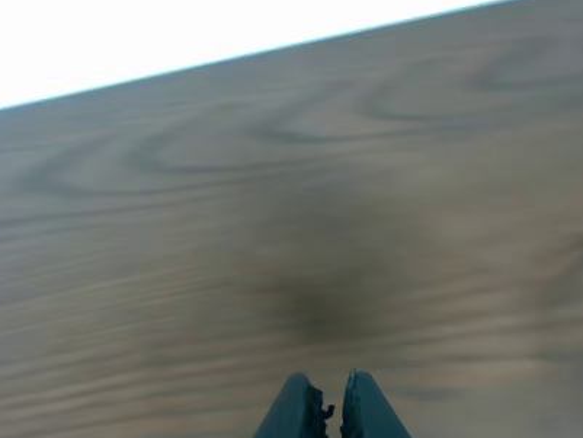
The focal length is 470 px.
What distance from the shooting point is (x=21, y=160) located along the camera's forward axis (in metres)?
0.42

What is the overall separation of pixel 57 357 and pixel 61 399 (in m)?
0.03

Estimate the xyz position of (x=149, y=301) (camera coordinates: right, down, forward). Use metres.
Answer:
(-0.099, 0.058, 0.339)

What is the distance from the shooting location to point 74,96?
0.46 m

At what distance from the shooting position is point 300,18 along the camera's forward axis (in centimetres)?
44.8

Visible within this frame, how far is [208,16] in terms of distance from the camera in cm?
43.0

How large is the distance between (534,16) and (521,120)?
0.467ft

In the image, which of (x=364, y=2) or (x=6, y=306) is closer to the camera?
(x=6, y=306)

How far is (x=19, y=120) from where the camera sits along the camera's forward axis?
0.45 m

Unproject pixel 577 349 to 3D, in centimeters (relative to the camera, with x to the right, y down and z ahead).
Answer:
(18.5, 8.4, 28.6)

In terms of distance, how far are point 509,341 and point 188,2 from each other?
37.0 cm

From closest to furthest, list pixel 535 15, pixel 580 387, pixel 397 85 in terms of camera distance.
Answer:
pixel 580 387 → pixel 397 85 → pixel 535 15

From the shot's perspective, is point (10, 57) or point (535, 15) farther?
point (535, 15)

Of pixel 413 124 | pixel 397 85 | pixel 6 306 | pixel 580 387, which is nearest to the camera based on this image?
pixel 580 387

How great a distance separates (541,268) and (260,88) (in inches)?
11.13

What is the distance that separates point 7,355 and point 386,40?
40.9 cm

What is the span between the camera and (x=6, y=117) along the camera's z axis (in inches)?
17.87

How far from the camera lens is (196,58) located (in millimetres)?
462

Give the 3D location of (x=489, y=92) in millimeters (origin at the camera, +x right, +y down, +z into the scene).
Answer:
(176, -112, 409)

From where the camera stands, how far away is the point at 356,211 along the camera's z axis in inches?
14.14

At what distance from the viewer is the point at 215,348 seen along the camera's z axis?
1.035ft

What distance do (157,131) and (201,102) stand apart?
0.05 m

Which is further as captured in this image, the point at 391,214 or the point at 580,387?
the point at 391,214
